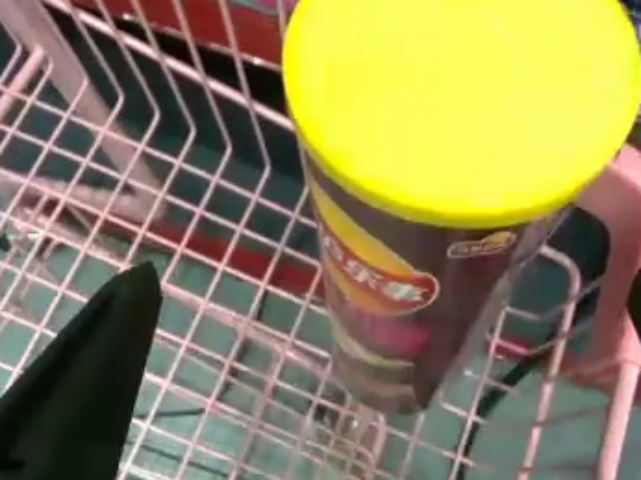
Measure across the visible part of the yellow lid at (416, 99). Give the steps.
Actual size ≈ 6.9 cm
Edges: (288, 99), (638, 99)
Size in pixels = 638 - 288 = 350 px
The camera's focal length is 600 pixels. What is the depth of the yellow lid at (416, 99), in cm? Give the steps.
Depth = focal length * actual size / size in pixels = 600 * 6.9 / 350 = 11.8 cm
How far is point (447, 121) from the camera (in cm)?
11.6
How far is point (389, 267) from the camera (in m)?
0.140
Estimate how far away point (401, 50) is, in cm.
12.0
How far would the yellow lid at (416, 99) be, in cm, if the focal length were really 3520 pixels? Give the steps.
Depth = focal length * actual size / size in pixels = 3520 * 6.9 / 350 = 69.4 cm
